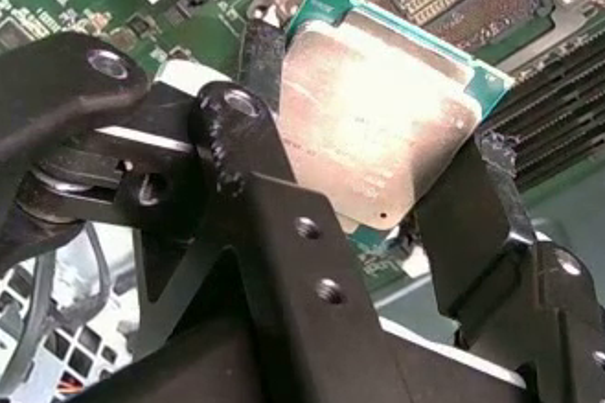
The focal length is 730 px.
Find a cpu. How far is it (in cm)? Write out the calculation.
Location: (381, 103)
Opposite edges: (281, 61), (449, 159)
Apparent size = sqrt((449 - 281)^2 + (159 - 61)^2) = 194 px
True size: about 4.1 cm
Depth = focal length * true size / apparent size = 730 * 4.1 / 194 = 15.4 cm
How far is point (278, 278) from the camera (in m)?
0.079
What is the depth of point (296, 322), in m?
0.074
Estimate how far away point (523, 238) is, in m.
0.126
